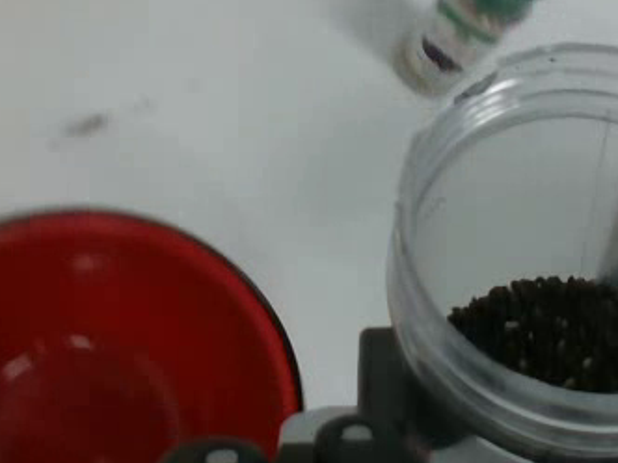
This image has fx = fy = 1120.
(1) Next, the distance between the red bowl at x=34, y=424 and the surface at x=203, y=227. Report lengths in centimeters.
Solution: 10.9
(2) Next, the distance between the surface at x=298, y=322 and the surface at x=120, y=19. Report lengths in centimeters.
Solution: 15.7
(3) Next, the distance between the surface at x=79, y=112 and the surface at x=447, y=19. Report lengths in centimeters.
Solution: 16.3
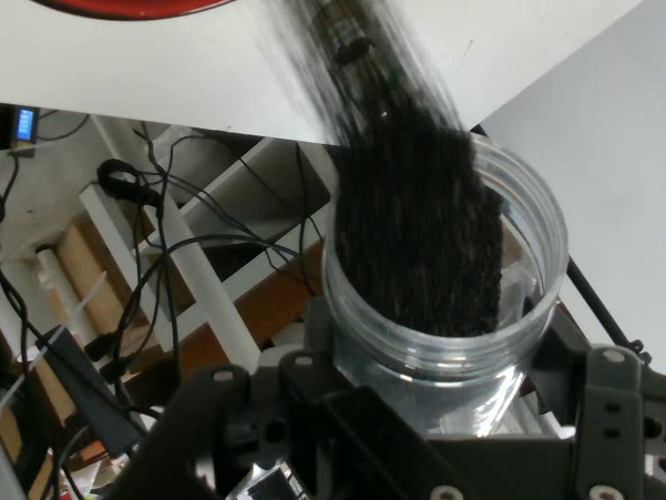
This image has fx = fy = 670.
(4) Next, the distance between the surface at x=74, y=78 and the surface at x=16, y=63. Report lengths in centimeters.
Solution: 3.4
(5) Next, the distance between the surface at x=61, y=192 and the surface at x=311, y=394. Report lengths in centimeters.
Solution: 155.5
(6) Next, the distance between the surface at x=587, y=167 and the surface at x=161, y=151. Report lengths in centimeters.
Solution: 93.8
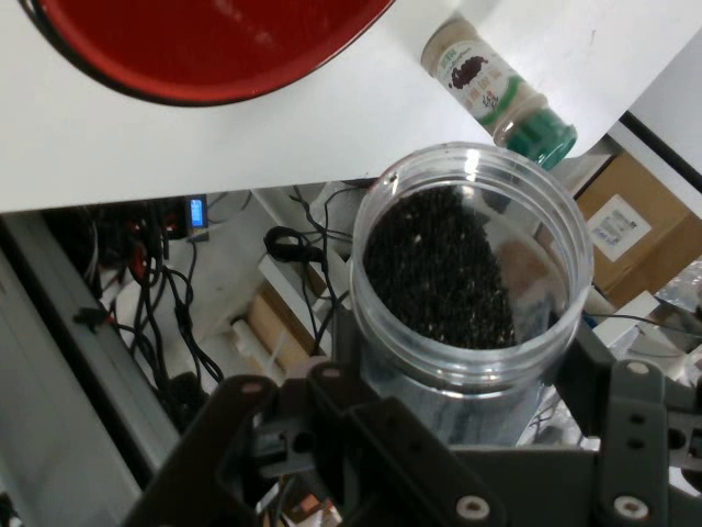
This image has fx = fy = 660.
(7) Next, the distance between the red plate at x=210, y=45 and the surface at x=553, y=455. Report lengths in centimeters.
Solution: 17.7
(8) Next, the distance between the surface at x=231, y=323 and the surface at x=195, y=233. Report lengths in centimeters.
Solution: 111.4
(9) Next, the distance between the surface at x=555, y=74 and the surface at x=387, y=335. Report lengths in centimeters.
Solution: 47.6
